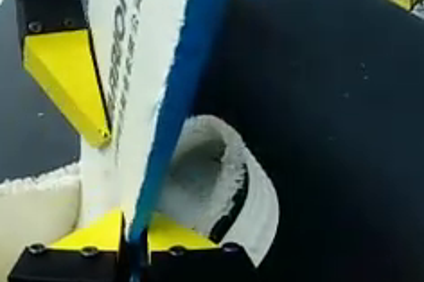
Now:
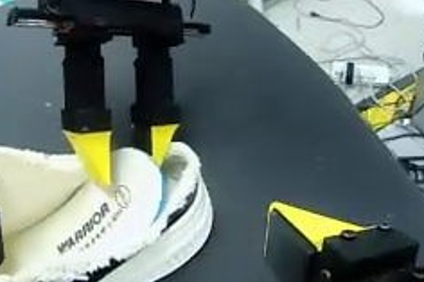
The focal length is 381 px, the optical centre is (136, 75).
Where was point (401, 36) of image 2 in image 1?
out of view
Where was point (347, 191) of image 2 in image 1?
[409, 92]
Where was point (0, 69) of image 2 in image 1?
out of view
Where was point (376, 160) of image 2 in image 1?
out of view
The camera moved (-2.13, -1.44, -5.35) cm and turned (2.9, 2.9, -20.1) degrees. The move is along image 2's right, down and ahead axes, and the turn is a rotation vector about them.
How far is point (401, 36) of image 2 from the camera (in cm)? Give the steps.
In image 1: out of view, so can't triangulate
Depth by eye ≈ 132.5 cm
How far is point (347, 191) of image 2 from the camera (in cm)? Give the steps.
In image 1: (409, 92)
Lens distortion: too large to triangulate
Depth by eye ≈ 22.1 cm
